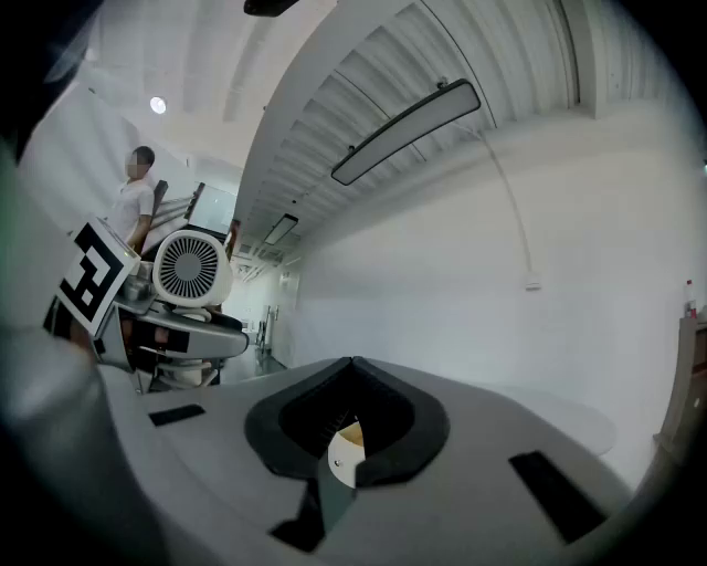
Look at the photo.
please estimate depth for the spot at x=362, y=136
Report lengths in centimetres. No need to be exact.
114 centimetres

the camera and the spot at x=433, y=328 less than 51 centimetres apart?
no

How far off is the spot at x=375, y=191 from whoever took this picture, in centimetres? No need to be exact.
171 centimetres

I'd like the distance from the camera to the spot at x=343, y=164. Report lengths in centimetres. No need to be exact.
107 centimetres

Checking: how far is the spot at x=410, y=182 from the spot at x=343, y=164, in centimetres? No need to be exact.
65 centimetres

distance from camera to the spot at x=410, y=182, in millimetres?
1346 millimetres

